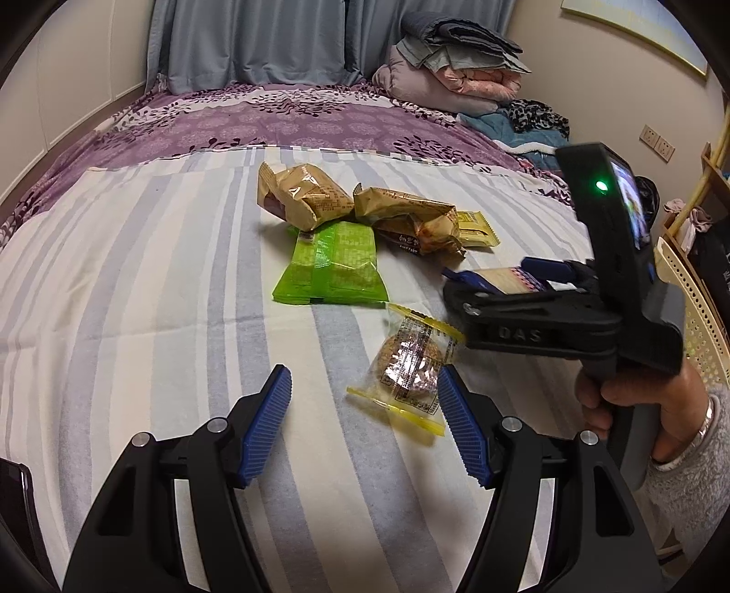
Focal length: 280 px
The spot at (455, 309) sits 20.3 centimeters from the camera.
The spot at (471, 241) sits 25.4 centimeters from the camera.
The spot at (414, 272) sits 22.2 centimeters from the camera.
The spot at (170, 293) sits 16.9 centimeters from the camera.
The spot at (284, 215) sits 19.2 centimeters from the camera.
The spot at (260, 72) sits 92.3 centimeters from the camera.
